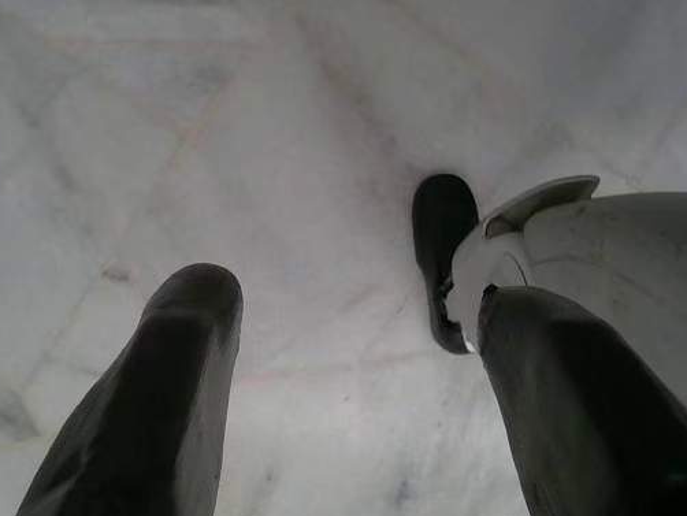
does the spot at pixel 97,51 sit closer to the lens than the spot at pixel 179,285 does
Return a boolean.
False

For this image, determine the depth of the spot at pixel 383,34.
Maybe 0.593 metres.

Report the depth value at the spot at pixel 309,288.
Its depth is about 0.639 metres.

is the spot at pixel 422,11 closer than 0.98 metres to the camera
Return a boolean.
True

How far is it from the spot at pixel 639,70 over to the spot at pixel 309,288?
Best guess: 0.421 metres.

